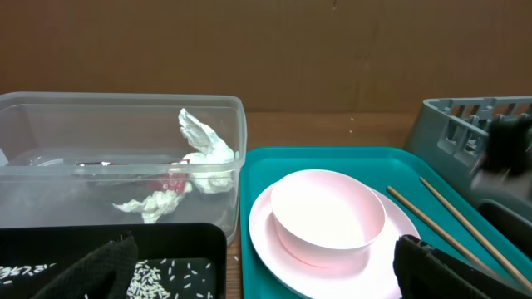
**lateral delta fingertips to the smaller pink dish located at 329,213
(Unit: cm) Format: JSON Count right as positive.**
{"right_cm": 7.4}

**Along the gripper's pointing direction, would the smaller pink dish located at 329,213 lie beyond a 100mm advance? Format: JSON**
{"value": true}

